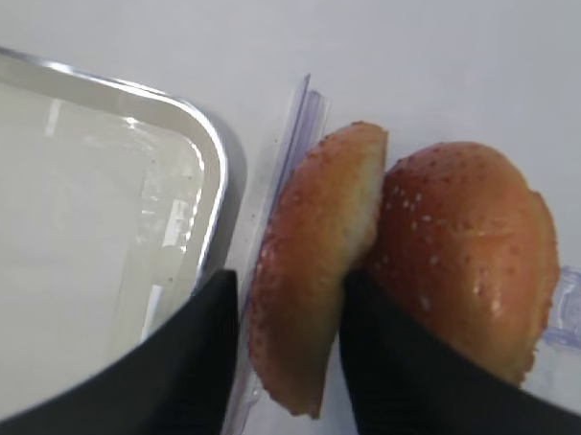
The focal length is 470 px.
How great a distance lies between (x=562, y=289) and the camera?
0.22 m

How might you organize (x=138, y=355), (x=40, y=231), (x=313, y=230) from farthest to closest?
1. (x=40, y=231)
2. (x=313, y=230)
3. (x=138, y=355)

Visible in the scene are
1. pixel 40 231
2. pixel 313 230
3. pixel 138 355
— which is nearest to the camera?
pixel 138 355

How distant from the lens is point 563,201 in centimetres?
21.5

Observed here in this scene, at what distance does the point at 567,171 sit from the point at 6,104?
24.1cm

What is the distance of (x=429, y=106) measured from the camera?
20.7 cm

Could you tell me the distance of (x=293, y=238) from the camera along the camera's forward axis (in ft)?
0.35

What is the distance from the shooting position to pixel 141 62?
19.0cm

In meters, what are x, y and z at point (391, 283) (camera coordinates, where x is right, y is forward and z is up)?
(0.028, 0.131, -0.018)

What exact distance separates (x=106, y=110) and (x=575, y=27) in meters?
0.21

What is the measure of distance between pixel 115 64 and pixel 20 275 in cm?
9.2

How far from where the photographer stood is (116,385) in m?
0.07

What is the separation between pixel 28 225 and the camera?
0.615 ft

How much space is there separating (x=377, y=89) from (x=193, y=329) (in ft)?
0.49

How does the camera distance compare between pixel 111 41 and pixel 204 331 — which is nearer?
pixel 204 331

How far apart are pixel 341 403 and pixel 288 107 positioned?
132 mm

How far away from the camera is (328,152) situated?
0.372ft

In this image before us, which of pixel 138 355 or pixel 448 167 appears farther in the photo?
pixel 448 167

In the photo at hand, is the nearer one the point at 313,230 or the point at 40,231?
the point at 313,230

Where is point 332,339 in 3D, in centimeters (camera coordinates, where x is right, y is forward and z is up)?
(1.0, 11.2, -2.9)

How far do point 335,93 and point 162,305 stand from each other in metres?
0.12

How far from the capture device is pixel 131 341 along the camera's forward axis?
0.641ft

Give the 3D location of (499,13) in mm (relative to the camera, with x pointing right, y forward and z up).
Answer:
(93, 208, 91)
